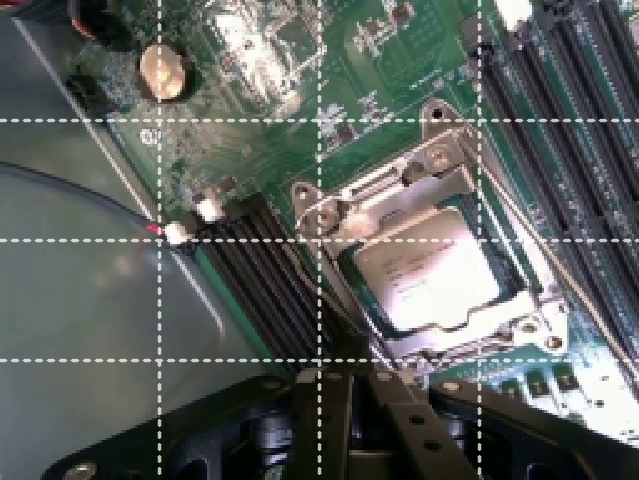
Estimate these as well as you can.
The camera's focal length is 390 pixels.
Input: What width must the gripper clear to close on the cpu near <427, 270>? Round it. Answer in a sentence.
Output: In reality, the cpu near <427, 270> is 0.04 meters wide.
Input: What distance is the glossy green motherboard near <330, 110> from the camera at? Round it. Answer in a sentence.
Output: The camera is separated from the glossy green motherboard near <330, 110> by 0.14 meters.
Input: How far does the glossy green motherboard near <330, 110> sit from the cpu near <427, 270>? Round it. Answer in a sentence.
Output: The 3D distance between the cpu near <427, 270> and the glossy green motherboard near <330, 110> comes to 0.07 meters.
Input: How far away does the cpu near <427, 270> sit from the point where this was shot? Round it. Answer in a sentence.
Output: From the viewpoint of this photo, the cpu near <427, 270> is 0.14 meters away.
